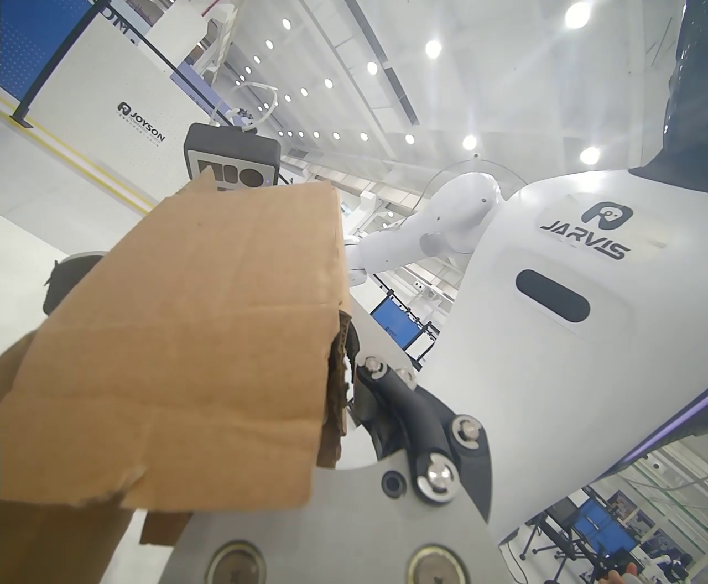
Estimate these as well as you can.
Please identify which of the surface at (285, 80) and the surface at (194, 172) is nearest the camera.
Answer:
The surface at (194, 172) sits closer.
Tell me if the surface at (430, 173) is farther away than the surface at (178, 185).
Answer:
Yes
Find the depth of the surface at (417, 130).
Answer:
About 532 cm from the camera.
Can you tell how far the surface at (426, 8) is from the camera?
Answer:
Depth: 352 cm.
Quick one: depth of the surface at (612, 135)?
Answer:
Looks like 334 cm.
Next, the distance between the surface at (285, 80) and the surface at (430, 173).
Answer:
420 cm or so.
